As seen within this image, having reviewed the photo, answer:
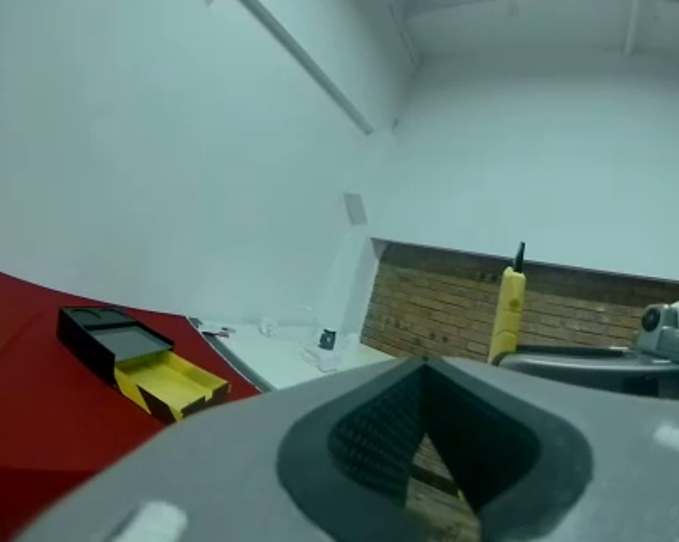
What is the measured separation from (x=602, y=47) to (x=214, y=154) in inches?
100.81

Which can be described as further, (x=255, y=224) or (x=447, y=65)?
(x=447, y=65)

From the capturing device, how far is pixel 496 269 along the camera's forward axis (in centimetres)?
128.9

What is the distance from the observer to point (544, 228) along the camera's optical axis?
1.016 metres

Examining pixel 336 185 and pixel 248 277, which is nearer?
pixel 248 277

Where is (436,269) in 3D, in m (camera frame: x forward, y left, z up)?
(1.537, -0.601, 0.000)

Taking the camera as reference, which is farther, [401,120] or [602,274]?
[401,120]

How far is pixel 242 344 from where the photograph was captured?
3.449 ft

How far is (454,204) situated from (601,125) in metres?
1.046

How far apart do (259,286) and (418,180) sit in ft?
3.775

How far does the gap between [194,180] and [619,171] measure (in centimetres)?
207.0

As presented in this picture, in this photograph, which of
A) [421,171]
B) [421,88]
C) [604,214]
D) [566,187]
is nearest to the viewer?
[604,214]

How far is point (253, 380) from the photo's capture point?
2.644 feet

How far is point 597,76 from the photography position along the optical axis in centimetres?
80.0

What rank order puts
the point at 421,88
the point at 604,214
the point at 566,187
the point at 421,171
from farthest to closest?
1. the point at 421,88
2. the point at 421,171
3. the point at 566,187
4. the point at 604,214

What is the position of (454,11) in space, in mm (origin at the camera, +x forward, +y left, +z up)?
(1170, -692, 1889)

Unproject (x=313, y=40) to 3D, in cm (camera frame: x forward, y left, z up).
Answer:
(112.6, 23.0, 124.1)

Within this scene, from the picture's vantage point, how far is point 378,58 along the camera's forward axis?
1.469 metres

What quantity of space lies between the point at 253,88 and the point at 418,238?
3.950ft

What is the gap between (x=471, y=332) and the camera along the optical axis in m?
1.334

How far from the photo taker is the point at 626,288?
0.790 meters

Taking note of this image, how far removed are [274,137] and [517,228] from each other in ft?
4.451

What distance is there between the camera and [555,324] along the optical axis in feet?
3.375
